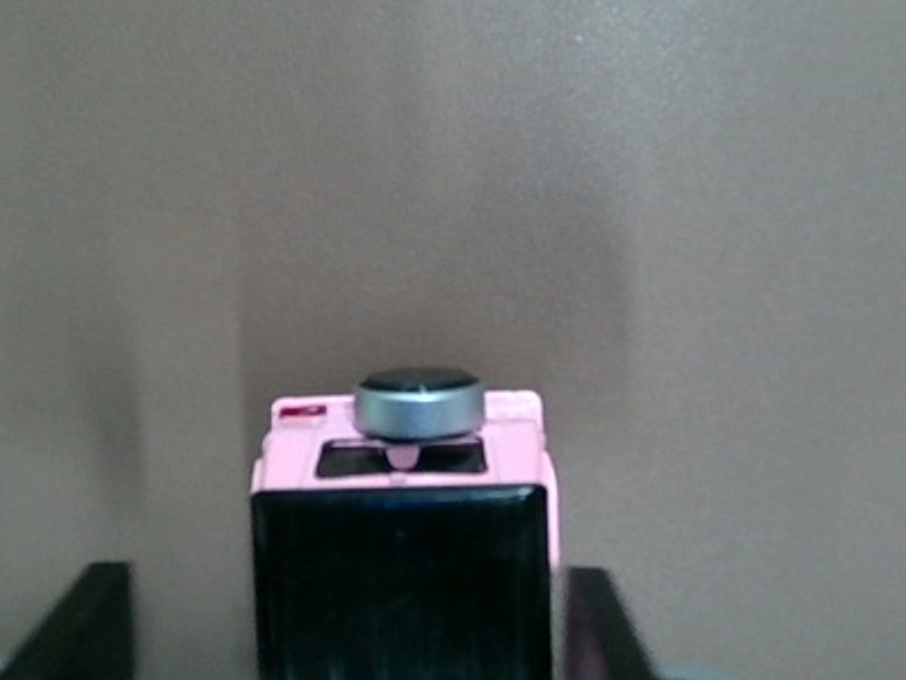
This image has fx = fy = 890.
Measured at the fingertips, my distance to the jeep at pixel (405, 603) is 1.7 in.
